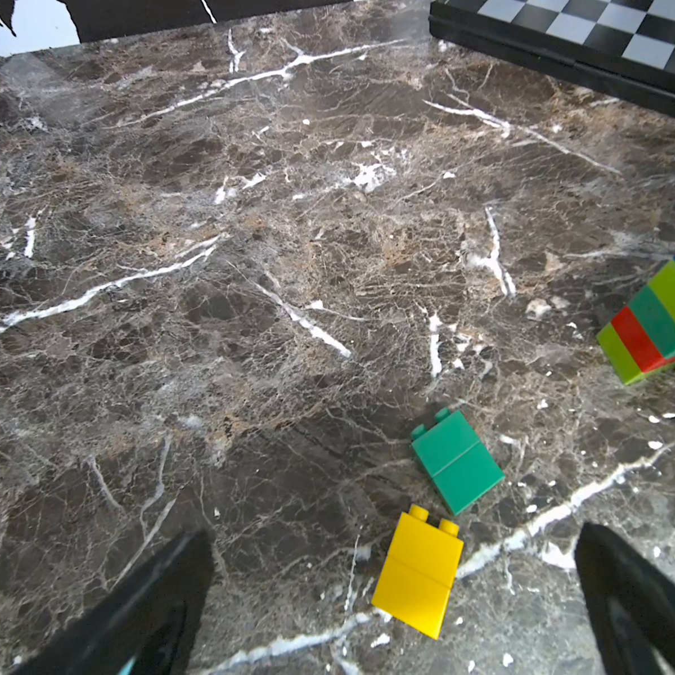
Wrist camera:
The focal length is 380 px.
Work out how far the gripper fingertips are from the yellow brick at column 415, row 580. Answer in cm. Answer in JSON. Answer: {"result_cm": 9.7}
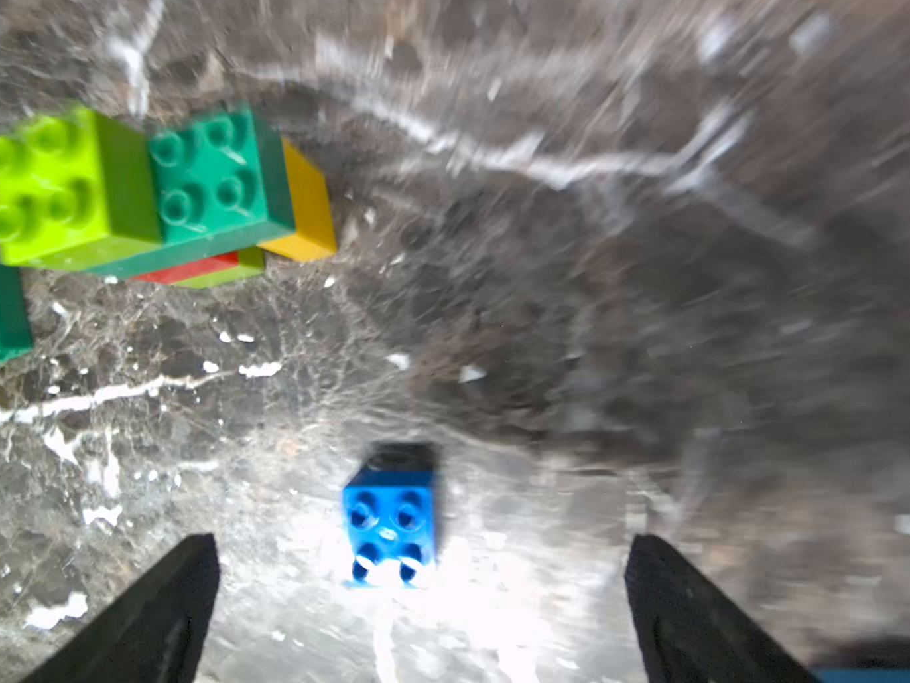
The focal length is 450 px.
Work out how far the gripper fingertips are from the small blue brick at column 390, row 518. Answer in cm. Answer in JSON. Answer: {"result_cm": 6.1}
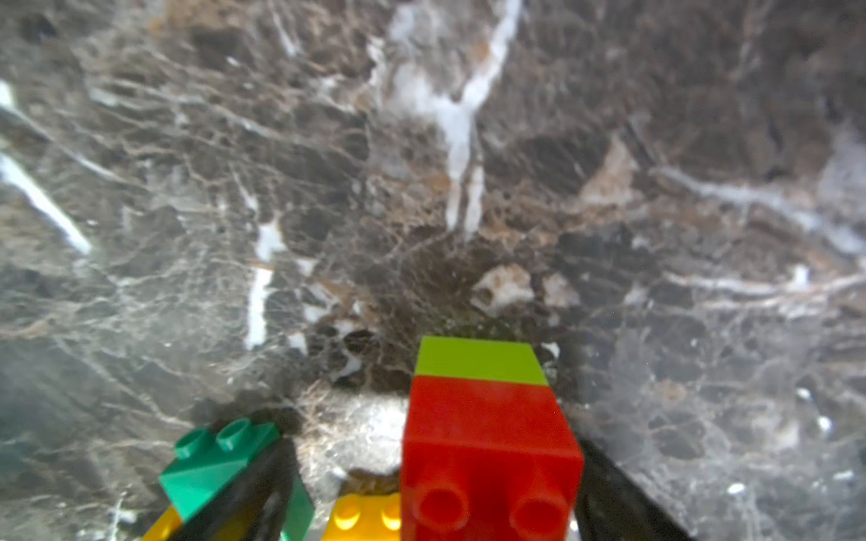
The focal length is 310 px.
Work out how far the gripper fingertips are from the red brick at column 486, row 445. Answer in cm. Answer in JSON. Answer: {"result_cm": 4.7}
